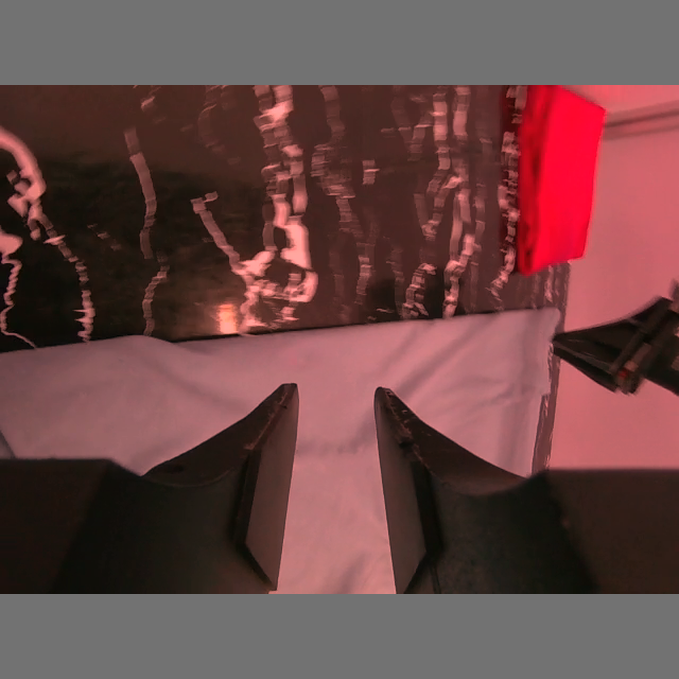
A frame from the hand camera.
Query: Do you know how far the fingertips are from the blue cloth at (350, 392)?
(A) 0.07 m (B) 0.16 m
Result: B
